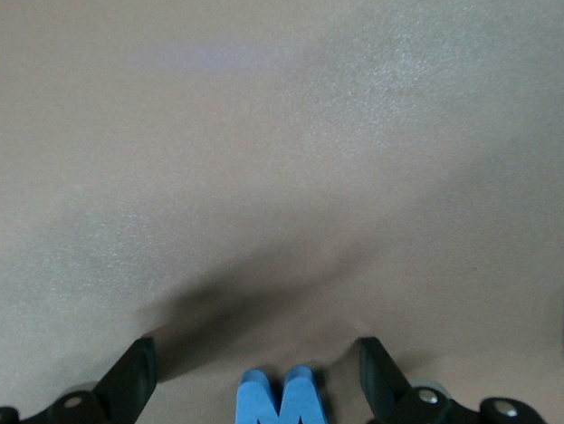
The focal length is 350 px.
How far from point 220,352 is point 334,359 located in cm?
4.7

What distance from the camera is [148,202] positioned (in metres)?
0.137

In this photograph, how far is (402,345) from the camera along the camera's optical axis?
5.52 inches

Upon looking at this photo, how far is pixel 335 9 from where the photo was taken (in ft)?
0.416

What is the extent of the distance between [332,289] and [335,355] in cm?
2.8

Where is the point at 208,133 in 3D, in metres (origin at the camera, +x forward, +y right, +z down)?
(0.133, -0.028, -0.030)

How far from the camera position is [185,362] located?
144 millimetres

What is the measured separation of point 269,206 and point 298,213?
0.45 inches

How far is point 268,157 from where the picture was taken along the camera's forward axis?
0.133 metres

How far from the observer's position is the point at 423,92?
0.129m

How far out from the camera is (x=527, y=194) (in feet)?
0.434

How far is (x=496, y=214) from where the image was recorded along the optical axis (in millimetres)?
133

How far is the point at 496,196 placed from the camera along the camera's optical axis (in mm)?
133

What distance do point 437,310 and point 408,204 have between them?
0.145 feet

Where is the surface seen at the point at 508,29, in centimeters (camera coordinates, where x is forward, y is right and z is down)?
(12.6, 8.2, -6.6)

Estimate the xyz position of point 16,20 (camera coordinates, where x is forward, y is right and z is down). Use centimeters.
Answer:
(13.0, -9.8, -7.1)

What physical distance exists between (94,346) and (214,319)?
0.052 metres

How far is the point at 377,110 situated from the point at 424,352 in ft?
0.322
